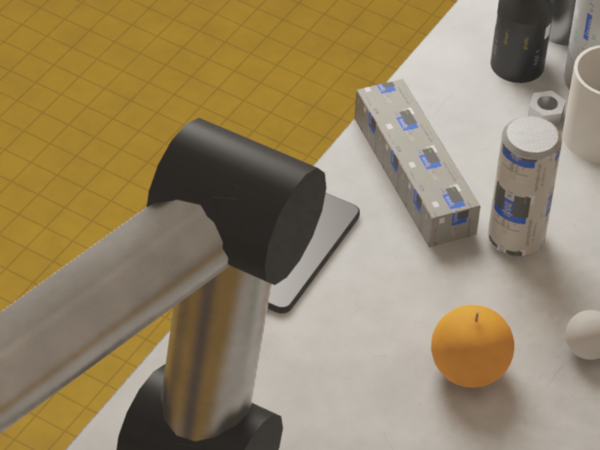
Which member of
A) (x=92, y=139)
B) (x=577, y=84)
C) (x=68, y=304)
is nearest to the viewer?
(x=68, y=304)

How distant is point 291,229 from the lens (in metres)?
1.574

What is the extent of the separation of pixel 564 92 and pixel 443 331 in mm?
390

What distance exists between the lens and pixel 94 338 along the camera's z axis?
1541 mm

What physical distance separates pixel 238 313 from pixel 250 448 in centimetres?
12.5

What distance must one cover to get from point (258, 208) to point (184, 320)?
0.131 meters

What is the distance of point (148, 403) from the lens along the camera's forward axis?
1701 millimetres

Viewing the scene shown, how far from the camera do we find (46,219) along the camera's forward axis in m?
3.361

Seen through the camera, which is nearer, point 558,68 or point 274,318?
point 274,318

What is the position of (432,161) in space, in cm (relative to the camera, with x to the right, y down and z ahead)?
(12.2, -5.9, 208.9)

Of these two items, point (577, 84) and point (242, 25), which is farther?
point (242, 25)

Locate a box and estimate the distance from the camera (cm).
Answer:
(416, 163), 208.7 cm

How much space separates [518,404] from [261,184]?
1.593 feet

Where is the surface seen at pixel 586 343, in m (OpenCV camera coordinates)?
(0.248, 0.102, 1.954)

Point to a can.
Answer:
(524,185)

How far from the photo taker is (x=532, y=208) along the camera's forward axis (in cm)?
201.4

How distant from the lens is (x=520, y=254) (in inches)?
80.99

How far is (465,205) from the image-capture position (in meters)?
2.052

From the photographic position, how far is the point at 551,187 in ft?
6.594
